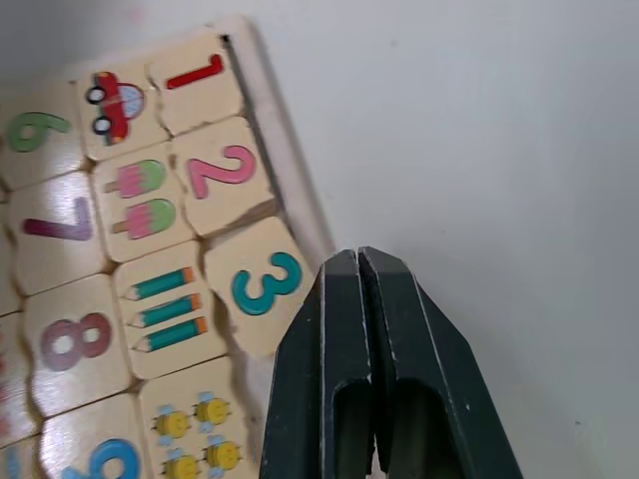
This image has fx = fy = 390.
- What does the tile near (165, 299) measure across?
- I'd put it at 2.9 centimetres.
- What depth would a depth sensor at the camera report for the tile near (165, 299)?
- Roughly 12.0 centimetres.
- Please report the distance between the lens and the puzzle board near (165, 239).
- The depth is 12.5 centimetres.
